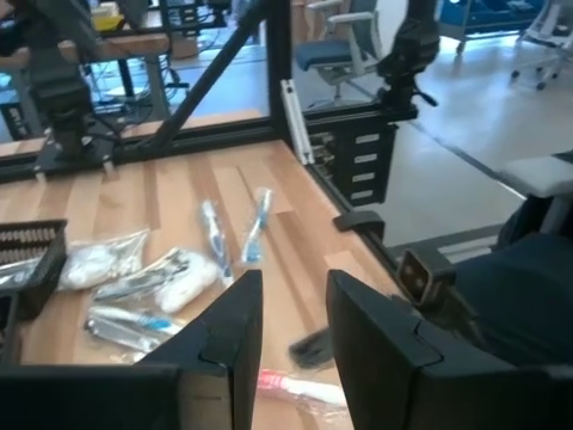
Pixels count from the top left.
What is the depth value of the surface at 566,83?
roughly 372.6 centimetres
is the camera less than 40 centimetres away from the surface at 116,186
no
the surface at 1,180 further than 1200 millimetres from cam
no
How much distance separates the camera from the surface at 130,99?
roughly 299.4 centimetres
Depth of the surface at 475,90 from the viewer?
roughly 367.1 centimetres
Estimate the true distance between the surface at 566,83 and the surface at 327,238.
roughly 431.6 centimetres
